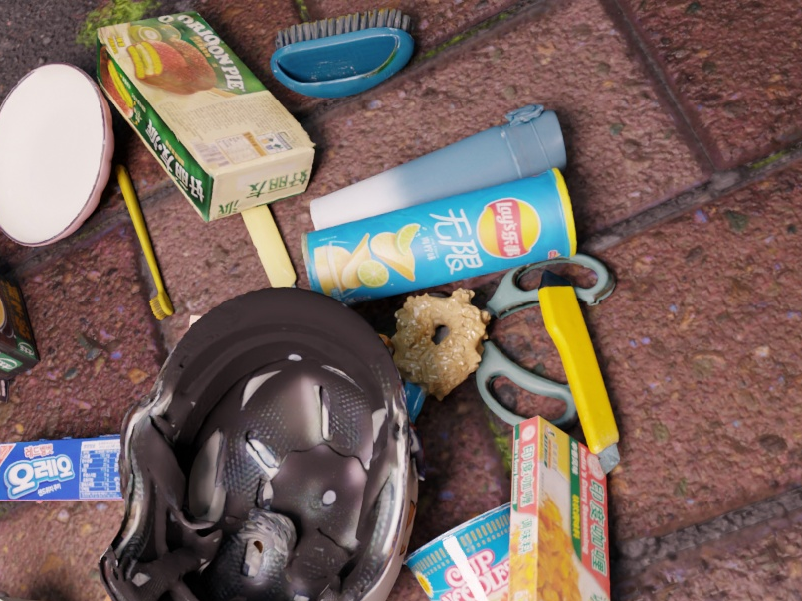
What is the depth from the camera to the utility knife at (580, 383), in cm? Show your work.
Edge pixels: (545, 271), (609, 473)
True span across the line of sight ~ 16.2 cm
Span in the image = sqrt((609 - 545)**2 + (473 - 271)**2) = 212 px
Focal length ~ 910 px
Distance from the camera = focal length * true span / span in the image = 910 * 16.2 / 212 = 69.5 cm
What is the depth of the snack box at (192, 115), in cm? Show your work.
Edge pixels: (130, 22), (275, 201)
True span across the line of sight ~ 22.3 cm
Span in the image = sqrt((275 - 130)**2 + (201 - 22)**2) = 230 px
Distance from the camera = focal length * true span / span in the image = 910 * 22.3 / 230 = 88.2 cm
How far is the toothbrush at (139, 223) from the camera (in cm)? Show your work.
Edge pixels: (116, 166), (165, 318)
True span across the line of sight ~ 16.0 cm
Span in the image = sqrt((165 - 116)**2 + (318 - 166)**2) = 160 px
Distance from the camera = focal length * true span / span in the image = 910 * 16.0 / 160 = 91.0 cm
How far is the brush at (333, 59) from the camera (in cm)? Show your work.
Edge pixels: (270, 68), (414, 41)
True span across the line of sight ~ 14.1 cm
Span in the image = sqrt((414 - 270)**2 + (68 - 41)**2) = 147 px
Distance from the camera = focal length * true span / span in the image = 910 * 14.1 / 147 = 87.3 cm
